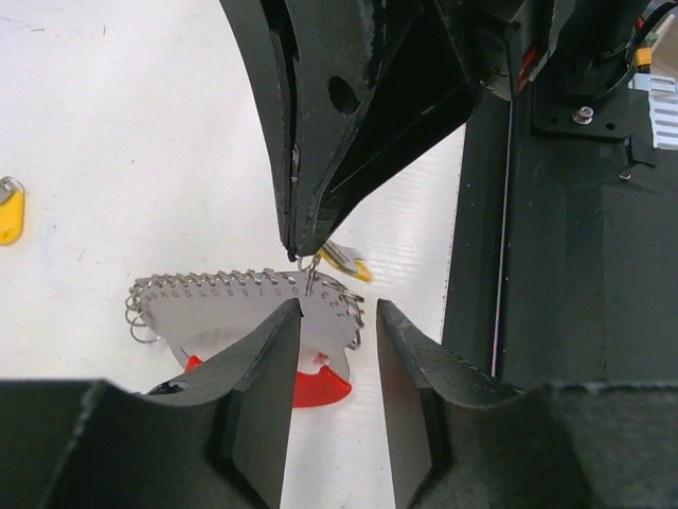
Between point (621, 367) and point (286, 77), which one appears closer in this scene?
point (286, 77)

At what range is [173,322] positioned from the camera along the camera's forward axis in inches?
10.11

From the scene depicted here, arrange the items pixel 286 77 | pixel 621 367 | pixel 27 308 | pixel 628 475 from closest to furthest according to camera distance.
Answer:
pixel 628 475 < pixel 286 77 < pixel 621 367 < pixel 27 308

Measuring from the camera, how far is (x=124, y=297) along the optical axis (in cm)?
29.3

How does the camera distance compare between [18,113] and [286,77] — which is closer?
[286,77]

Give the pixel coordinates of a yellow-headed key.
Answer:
(345,261)

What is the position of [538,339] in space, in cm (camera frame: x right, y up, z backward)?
(12.5, -5.0, -26.1)

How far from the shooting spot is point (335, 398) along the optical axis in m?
0.246

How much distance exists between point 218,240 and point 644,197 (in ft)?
1.001

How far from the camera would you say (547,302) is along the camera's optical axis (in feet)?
0.884

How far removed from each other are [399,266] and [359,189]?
0.151m

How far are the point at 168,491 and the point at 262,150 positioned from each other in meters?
0.307

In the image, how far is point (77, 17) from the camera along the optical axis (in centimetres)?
40.1

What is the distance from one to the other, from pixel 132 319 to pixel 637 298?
337 millimetres

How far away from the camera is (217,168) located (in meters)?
0.327

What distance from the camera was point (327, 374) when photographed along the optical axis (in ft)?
0.761

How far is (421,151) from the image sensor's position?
0.139 m

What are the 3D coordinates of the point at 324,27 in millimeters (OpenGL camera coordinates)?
(-3, 43, -76)

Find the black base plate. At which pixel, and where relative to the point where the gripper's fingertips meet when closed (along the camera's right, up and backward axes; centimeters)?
(572, 265), offset (15.6, 1.4, -12.7)
